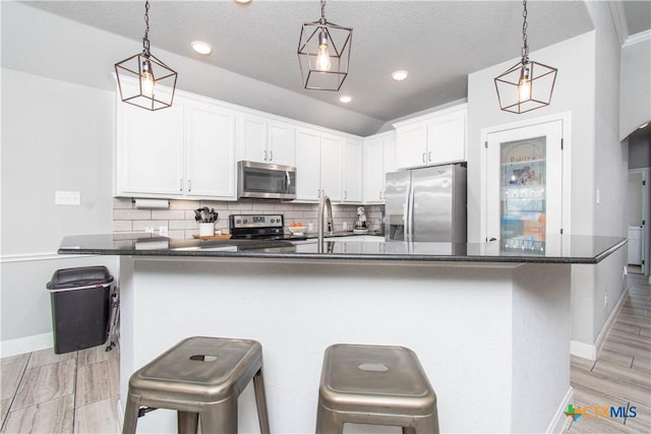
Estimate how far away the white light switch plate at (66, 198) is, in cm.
289.8
